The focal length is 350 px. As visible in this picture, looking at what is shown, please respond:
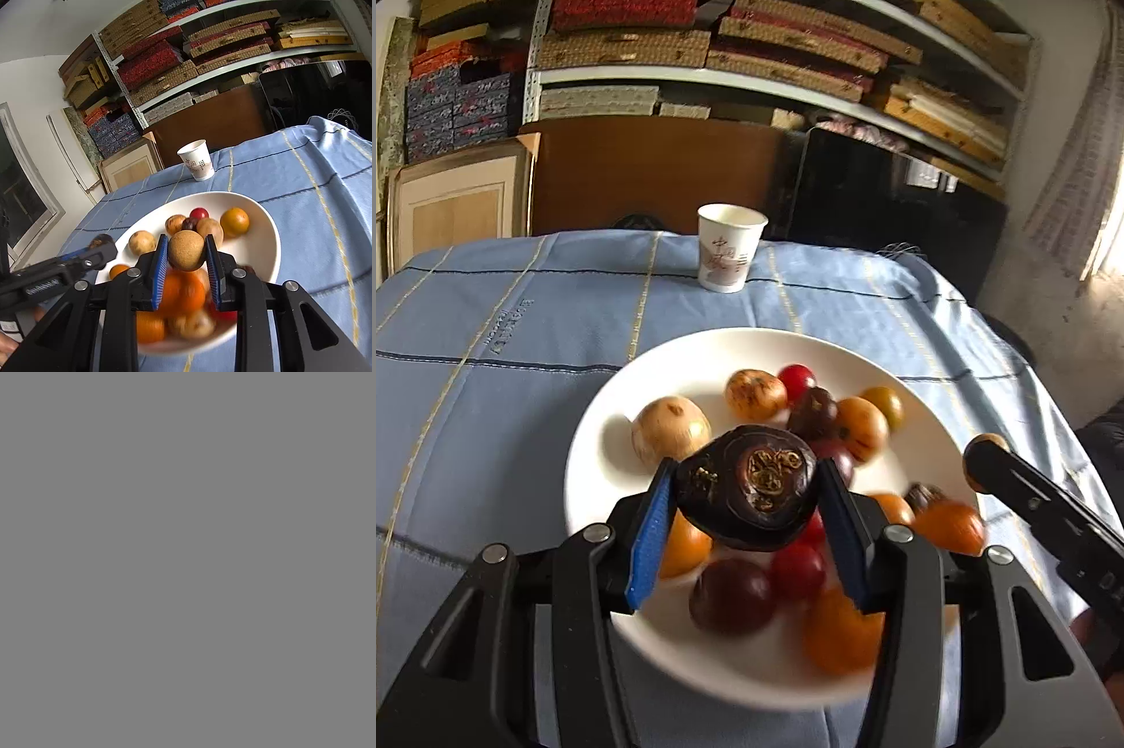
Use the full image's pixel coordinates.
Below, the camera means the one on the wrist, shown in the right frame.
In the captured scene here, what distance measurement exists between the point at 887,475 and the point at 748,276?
28.3cm

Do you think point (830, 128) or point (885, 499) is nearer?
point (885, 499)

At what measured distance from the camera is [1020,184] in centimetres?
107.3

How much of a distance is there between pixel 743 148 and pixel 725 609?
1.19 metres

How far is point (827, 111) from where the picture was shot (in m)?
1.00

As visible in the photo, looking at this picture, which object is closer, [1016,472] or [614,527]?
[614,527]

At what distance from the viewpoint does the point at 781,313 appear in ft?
1.24

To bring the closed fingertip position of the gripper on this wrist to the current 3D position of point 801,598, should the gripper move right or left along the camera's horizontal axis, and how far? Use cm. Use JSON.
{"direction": "right", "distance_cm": 2.7}

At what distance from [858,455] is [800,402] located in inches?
2.01

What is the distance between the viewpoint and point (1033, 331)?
1.17 metres

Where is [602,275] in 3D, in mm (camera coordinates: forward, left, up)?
(371, 169, 113)

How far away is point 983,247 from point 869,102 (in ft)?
2.57

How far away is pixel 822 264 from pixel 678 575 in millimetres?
444

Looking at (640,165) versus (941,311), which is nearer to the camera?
(941,311)

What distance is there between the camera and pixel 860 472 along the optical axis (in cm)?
23.5

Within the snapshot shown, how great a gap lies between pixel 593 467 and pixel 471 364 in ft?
0.58

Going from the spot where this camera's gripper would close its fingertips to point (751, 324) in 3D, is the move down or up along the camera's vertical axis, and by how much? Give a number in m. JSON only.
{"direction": "up", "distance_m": 0.086}

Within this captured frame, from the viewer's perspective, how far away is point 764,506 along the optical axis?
0.334 ft

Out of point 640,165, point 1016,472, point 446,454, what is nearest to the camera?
point 1016,472

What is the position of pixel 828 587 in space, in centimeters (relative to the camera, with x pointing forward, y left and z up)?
(14.2, -3.8, -10.0)

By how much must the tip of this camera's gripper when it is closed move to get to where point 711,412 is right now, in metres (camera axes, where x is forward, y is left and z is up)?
(0.115, 0.025, 0.010)

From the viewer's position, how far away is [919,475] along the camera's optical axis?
234 mm

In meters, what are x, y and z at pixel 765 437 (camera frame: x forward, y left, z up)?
(0.116, -0.005, -0.021)

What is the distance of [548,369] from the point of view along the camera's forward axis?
9.91 inches

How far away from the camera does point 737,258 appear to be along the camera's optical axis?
0.36 meters

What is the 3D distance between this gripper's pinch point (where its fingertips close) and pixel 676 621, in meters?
0.09

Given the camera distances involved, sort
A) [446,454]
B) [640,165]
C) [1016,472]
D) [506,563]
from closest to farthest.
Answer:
[506,563]
[1016,472]
[446,454]
[640,165]
